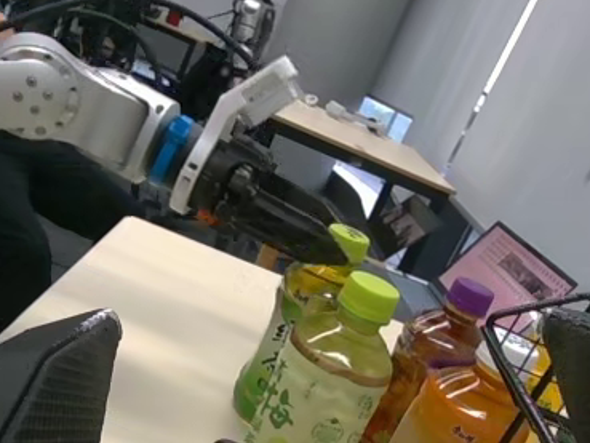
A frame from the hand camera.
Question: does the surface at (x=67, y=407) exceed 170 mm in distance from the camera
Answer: Nope.

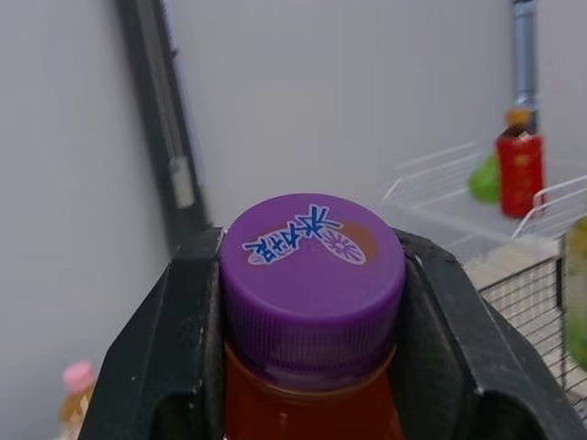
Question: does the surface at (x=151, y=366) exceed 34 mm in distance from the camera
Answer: Yep.

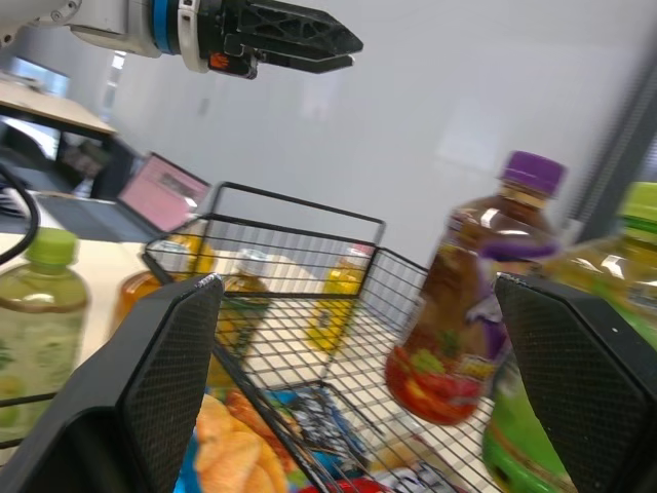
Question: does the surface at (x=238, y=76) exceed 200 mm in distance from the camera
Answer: Yep.

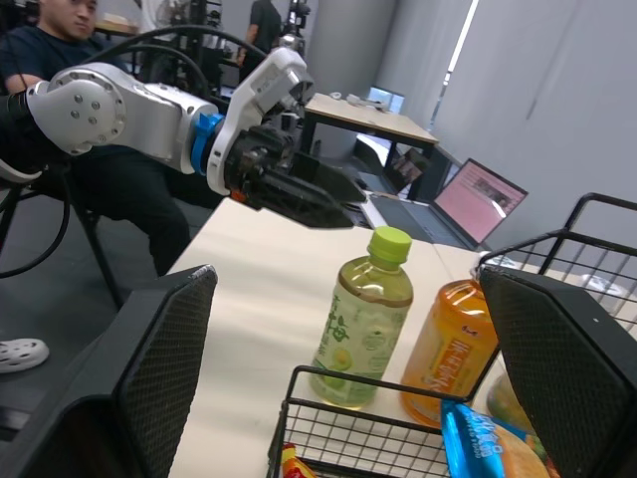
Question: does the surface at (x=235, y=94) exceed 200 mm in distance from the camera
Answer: Yep.

